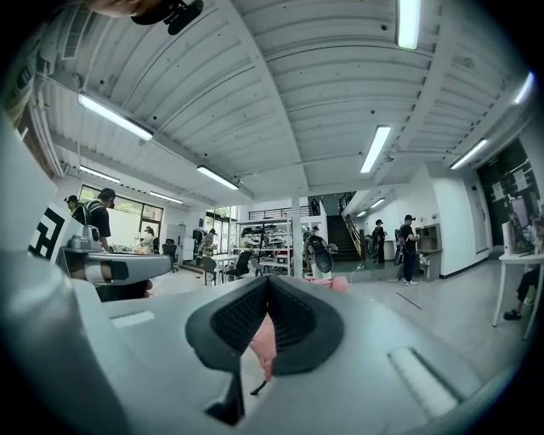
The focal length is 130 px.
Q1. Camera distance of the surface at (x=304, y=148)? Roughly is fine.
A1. 2.2 metres

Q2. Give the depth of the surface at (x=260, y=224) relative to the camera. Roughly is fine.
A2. 3.7 metres

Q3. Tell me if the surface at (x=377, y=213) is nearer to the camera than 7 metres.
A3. yep

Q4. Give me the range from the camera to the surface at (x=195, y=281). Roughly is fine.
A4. 3.0 metres

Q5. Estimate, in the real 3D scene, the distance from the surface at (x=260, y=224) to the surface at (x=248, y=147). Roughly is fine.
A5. 2.2 metres

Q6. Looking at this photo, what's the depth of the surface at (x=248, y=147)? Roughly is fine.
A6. 2.1 metres

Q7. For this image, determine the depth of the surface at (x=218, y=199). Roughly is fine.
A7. 4.6 metres

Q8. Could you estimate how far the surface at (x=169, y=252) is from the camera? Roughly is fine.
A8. 3.6 metres

